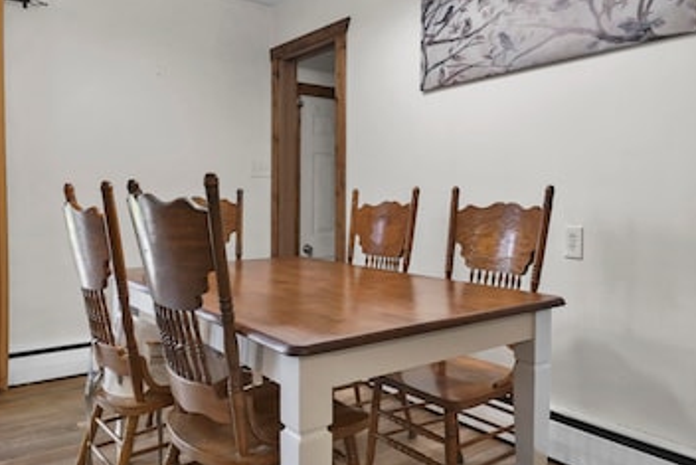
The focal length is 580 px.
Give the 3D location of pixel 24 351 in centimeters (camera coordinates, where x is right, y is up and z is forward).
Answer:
(-181, -66, 349)

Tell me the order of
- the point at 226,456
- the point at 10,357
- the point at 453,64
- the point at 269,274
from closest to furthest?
1. the point at 226,456
2. the point at 269,274
3. the point at 453,64
4. the point at 10,357

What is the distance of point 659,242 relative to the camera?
1.97 metres

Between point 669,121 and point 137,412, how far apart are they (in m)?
1.94

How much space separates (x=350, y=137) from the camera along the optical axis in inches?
139

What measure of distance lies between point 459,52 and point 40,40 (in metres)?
2.44

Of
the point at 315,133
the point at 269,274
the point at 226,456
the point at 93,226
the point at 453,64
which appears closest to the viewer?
the point at 226,456

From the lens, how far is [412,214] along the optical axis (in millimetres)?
2388

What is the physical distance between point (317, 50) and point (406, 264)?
2135mm

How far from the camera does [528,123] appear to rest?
95.1 inches

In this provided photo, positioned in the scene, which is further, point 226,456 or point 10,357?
point 10,357

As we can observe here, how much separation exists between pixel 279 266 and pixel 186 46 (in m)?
2.13

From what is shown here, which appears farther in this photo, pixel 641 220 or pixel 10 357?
pixel 10 357

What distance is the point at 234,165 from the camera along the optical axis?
13.9ft

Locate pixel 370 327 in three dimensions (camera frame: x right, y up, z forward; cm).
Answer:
(6, -22, 135)

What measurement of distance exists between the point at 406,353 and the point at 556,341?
1.21 metres

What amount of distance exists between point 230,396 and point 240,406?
3 cm

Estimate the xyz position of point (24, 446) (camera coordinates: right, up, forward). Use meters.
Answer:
(-1.35, -0.89, 2.63)

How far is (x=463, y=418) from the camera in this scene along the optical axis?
2725 mm

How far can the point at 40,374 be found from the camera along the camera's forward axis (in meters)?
3.53

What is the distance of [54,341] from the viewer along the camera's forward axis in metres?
3.59

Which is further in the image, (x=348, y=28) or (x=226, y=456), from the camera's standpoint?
(x=348, y=28)

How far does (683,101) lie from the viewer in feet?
6.14
